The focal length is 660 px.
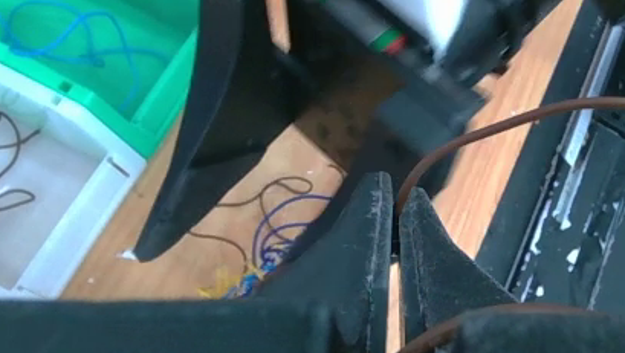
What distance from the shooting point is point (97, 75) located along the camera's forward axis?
1.680 feet

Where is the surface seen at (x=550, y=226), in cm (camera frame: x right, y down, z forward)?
(19.9, 4.2, 53.7)

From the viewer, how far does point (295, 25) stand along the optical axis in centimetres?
20.8

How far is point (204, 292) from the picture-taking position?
48.3 centimetres

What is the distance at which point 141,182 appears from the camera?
19.57 inches

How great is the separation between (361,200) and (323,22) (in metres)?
0.079

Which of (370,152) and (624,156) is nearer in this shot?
(370,152)

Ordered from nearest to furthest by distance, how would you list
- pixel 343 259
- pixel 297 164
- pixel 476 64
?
pixel 343 259 < pixel 476 64 < pixel 297 164

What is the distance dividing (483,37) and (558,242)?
1.201ft

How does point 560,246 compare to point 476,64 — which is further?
point 560,246

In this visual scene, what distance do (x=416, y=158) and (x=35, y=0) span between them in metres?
0.439

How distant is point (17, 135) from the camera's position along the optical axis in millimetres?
489

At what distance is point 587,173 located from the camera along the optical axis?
55.5 centimetres

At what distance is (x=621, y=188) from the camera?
55.3cm

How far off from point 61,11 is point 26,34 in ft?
0.100

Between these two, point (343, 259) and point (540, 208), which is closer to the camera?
point (343, 259)

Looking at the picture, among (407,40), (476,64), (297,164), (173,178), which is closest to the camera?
(407,40)

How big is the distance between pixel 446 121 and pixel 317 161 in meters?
0.352

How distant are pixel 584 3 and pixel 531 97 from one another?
12.8cm

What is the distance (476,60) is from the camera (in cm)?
20.9

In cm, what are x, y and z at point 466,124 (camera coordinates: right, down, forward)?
(4.1, -1.4, 17.1)

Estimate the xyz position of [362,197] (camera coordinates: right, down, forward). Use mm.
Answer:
(10, 4, 129)

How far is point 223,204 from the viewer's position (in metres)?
0.498
